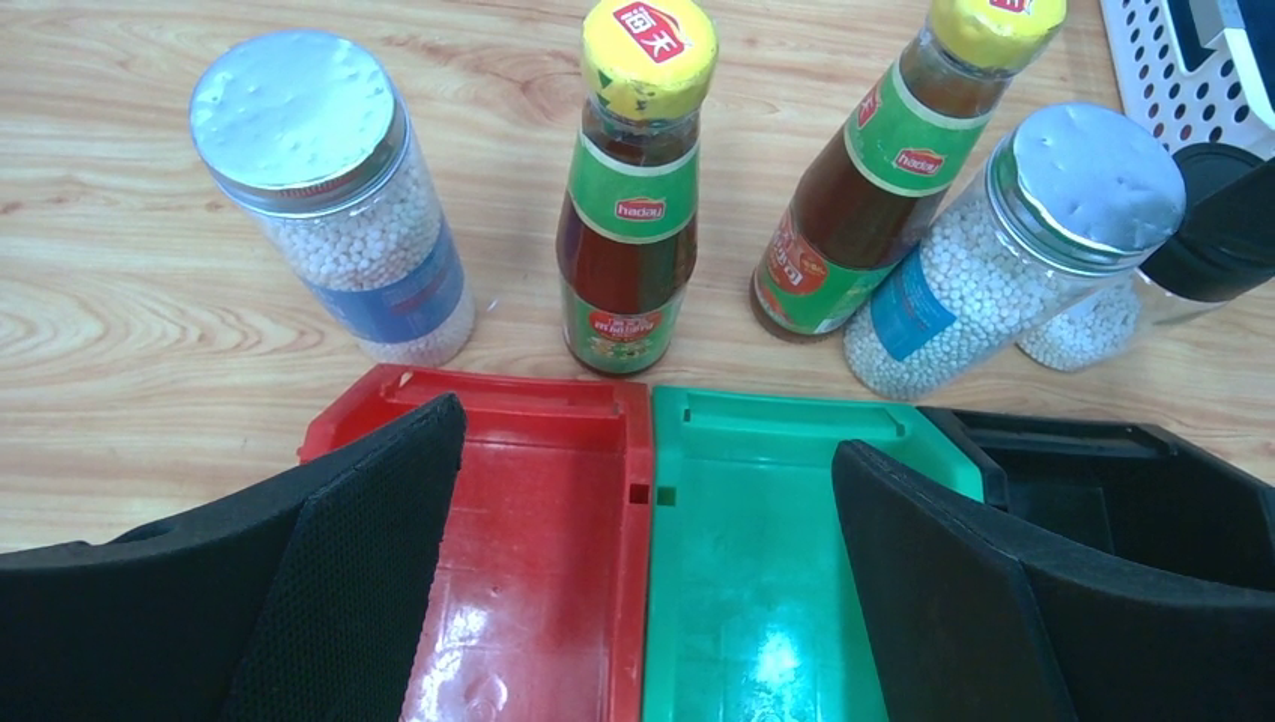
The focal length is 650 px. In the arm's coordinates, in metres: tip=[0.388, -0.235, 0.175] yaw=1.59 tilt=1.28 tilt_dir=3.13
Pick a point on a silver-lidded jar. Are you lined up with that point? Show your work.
Silver-lidded jar: pixel (302, 136)
Where the gripper would land if lowered vertically: (625, 512)
Gap right in the picture ≈ -0.098 m
Gap up in the picture ≈ 0.087 m
Picture right, in the arm's axes = (cos(yaw), sin(yaw)) = (cos(1.59), sin(1.59)) = (-0.019, 1.000)
Picture up, in the arm's axes = (-sin(yaw), cos(yaw)) = (-1.000, -0.019)
Move = gap right · picture right + gap up · picture up = -0.098 · (-0.019, 1.000) + 0.087 · (-1.000, -0.019) = (-0.085, -0.100) m
Goal = tip + move = (0.388, -0.235) + (-0.085, -0.100) = (0.303, -0.335) m
Distance to move = √((-0.085)² + (-0.100)²) = 0.131 m
Lined up (within 0.02 m)? 0.131 ≥ 0.02, so no
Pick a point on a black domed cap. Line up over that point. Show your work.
Black domed cap: pixel (1211, 263)
Where the gripper would land if lowered vertically: (625, 512)
Gap right in the picture ≈ 0.218 m
Gap up in the picture ≈ 0.095 m
Picture right, in the arm's axes = (cos(yaw), sin(yaw)) = (cos(1.59), sin(1.59)) = (-0.019, 1.000)
Picture up, in the arm's axes = (-sin(yaw), cos(yaw)) = (-1.000, -0.019)
Move = gap right · picture right + gap up · picture up = 0.218 · (-0.019, 1.000) + 0.095 · (-1.000, -0.019) = (-0.099, 0.216) m
Goal = tip + move = (0.388, -0.235) + (-0.099, 0.216) = (0.289, -0.019) m
Distance to move = √((-0.099)² + 0.216²) = 0.238 m
Already lined up (within 0.02 m)? 0.238 ≥ 0.02, so no
